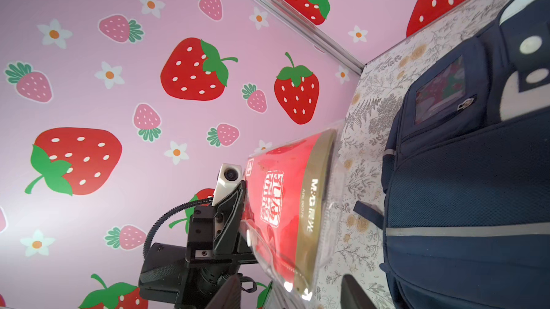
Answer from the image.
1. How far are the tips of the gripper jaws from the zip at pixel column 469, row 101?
Approximately 30.3cm
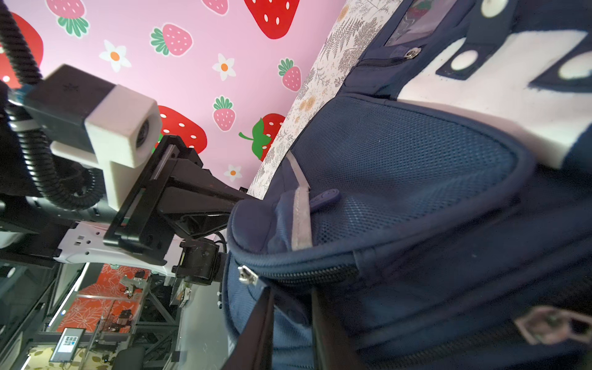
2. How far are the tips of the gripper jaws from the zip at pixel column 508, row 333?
Approximately 8.1cm
